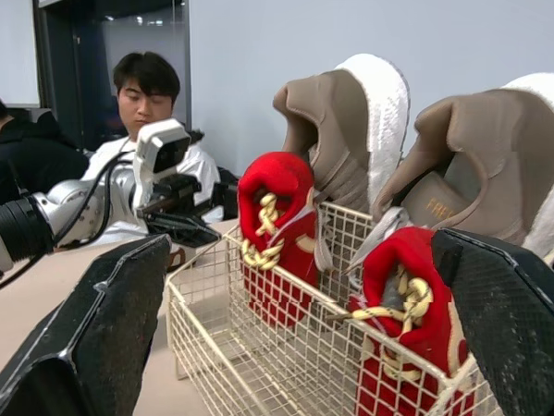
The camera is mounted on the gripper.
What is the distance between point (152, 164) and point (131, 376), measured point to point?
[A] 11 inches [B] 25 inches [C] 5 inches
Answer:
A
At what distance from the camera does point (131, 376) appear?
[A] 3 inches [B] 2 inches
Answer:
A
In this image, which is closer: point (481, 132) or point (92, 219)?
[A] point (481, 132) [B] point (92, 219)
Answer:
A
If I'm looking through this camera, how far away is point (152, 164)?
[A] 13 inches [B] 24 inches [C] 4 inches [D] 7 inches
Answer:
A
Which is the far one, point (478, 93) or point (359, 285)?
[A] point (478, 93) [B] point (359, 285)
Answer:
B
From where this photo was taken, how far away is point (377, 344)?
[A] 5 inches [B] 13 inches [C] 8 inches
Answer:
C
